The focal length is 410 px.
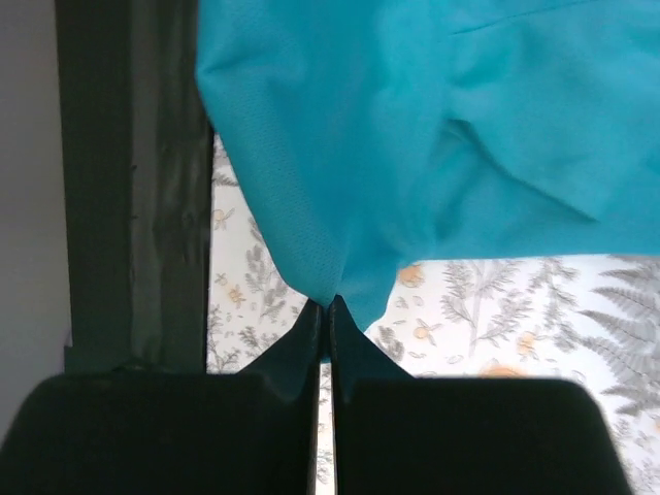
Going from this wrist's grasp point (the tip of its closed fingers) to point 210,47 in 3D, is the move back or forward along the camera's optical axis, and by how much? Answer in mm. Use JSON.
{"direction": "back", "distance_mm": 23}

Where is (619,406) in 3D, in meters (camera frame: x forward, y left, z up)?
(0.299, -0.216, -0.116)

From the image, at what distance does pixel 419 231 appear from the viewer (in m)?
0.272

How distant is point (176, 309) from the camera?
0.329 metres

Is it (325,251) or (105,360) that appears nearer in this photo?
(325,251)

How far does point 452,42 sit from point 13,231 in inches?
14.45

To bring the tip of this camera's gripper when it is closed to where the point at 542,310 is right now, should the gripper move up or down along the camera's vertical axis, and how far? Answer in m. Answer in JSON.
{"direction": "down", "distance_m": 0.024}

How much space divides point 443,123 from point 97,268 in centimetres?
29.0

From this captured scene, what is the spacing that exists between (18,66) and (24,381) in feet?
0.879

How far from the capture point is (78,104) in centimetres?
30.4

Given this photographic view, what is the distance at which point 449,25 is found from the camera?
0.248 m

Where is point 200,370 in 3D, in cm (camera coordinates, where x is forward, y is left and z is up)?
(33.8, 10.9, -9.9)

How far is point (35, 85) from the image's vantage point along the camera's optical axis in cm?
30.5

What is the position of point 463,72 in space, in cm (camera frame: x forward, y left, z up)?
(25.5, -8.4, 11.4)

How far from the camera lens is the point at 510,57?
25.1 cm

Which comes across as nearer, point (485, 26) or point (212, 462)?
point (212, 462)

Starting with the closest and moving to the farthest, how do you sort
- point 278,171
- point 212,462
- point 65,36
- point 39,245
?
1. point 212,462
2. point 278,171
3. point 65,36
4. point 39,245

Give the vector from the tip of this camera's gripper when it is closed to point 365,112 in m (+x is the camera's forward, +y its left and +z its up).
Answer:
(0.090, -0.022, 0.101)

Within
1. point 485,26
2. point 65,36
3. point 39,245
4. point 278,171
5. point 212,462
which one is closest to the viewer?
point 212,462

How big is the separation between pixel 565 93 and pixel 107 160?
326 mm

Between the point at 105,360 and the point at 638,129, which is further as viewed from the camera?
the point at 105,360

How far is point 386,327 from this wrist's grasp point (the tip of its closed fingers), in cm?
17.0

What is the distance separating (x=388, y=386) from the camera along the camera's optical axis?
3.3cm

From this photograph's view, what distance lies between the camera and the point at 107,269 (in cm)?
32.9

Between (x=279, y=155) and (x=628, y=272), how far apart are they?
0.272 meters

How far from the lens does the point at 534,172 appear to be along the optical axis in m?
0.261

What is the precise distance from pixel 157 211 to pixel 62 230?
0.086 metres
